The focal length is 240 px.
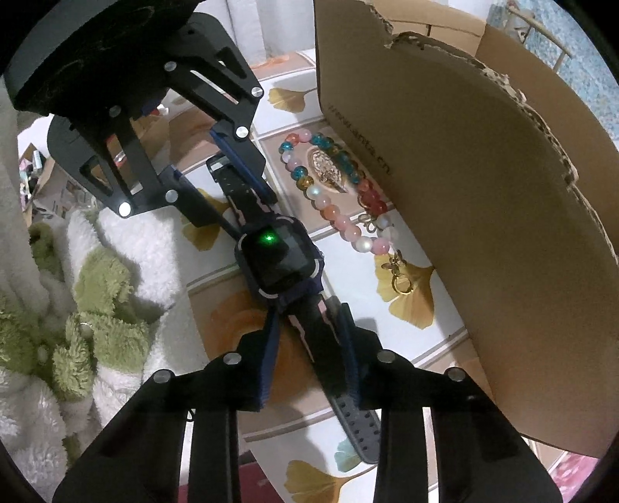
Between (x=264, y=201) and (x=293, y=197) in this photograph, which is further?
(x=293, y=197)

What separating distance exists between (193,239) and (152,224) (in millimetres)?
53

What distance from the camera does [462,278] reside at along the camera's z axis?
0.126 m

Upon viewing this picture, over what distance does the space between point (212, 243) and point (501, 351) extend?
0.215 m

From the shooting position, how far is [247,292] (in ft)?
0.497

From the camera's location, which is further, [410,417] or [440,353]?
[440,353]

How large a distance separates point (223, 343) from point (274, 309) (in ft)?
0.164

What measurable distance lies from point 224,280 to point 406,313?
0.124m

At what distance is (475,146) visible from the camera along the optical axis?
0.240 feet

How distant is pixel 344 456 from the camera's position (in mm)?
114

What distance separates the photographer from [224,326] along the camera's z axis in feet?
0.477

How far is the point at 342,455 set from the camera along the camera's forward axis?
114 millimetres

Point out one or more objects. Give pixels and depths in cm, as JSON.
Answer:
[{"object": "open cardboard box", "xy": [484, 232], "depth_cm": 9.3}]

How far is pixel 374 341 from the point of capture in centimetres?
9.0

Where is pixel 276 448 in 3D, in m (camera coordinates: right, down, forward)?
(-0.020, 0.127, 0.119)

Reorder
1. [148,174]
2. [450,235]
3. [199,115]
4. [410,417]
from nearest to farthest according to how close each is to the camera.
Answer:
[410,417] → [148,174] → [450,235] → [199,115]

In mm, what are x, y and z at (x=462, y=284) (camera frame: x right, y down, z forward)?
(99, 18, 126)

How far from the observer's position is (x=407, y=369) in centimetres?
7.1
